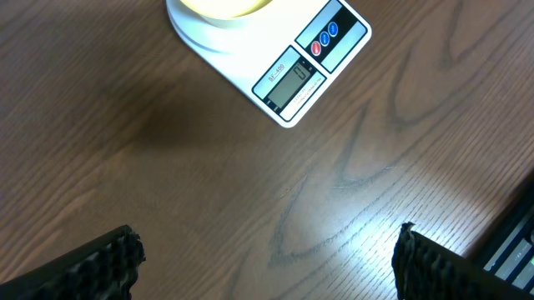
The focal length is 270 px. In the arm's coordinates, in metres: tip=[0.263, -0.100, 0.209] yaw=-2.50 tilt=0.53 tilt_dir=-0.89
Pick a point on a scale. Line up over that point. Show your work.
Scale: at (282, 51)
Spot straight below the gripper: (272, 193)
Error right in the picture ≈ 0.010 m
Error up in the picture ≈ 0.156 m
Picture right, in the arm's axes = (cos(yaw), sin(yaw)) = (cos(-2.50), sin(-2.50)) = (-0.801, -0.598)
Picture up, in the arm's axes = (-sin(yaw), cos(yaw)) = (0.598, -0.801)
Move = error right × picture right + error up × picture up = 0.010 × (-0.801, -0.598) + 0.156 × (0.598, -0.801) = (0.085, -0.131) m
New position = tip + move = (0.263, -0.100) + (0.085, -0.131) = (0.348, -0.231) m
Length of the move = √(0.085² + (-0.131)²) = 0.156 m
Lined up before the move (within 0.02 m)? 0.156 ≥ 0.02, so no
